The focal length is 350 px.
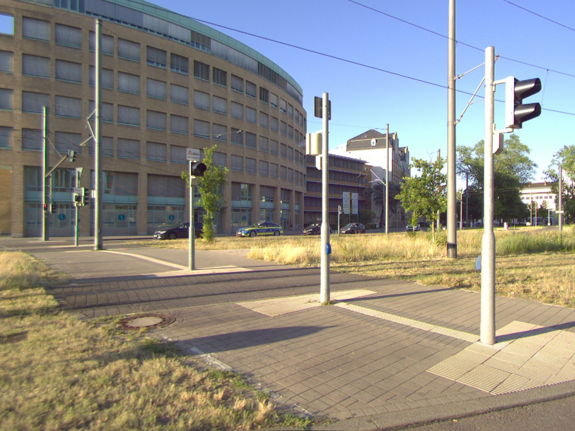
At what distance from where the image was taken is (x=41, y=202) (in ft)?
130

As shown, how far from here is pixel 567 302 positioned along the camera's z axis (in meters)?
6.00

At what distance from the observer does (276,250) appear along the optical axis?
13.1 metres

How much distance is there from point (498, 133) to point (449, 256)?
10486mm

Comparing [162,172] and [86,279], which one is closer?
[86,279]

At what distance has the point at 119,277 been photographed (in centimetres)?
865

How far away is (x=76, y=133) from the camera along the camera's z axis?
38.1m

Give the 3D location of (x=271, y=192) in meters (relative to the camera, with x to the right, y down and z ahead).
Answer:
(-2.51, -3.54, 56.64)

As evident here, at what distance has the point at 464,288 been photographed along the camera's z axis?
733 centimetres

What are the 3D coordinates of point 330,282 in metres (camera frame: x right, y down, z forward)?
(1.03, 1.51, 8.28)

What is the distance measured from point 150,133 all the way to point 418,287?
40.3 meters

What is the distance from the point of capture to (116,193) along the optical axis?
40.4 metres

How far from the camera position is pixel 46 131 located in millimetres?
37082

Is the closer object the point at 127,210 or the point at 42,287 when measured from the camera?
the point at 42,287

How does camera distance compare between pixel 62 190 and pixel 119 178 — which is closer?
pixel 62 190

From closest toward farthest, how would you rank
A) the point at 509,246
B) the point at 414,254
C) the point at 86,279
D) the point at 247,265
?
the point at 86,279, the point at 247,265, the point at 414,254, the point at 509,246

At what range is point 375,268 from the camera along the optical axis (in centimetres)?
1051

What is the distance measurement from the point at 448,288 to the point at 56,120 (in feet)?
136

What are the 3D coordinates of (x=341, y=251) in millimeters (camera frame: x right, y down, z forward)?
(2099, 1324, 13428)

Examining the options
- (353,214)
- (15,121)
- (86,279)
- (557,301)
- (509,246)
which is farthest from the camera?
(353,214)

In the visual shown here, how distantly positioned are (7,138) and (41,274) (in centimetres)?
3537

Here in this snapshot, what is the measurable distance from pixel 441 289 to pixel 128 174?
4012 cm

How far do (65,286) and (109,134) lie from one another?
3627 centimetres
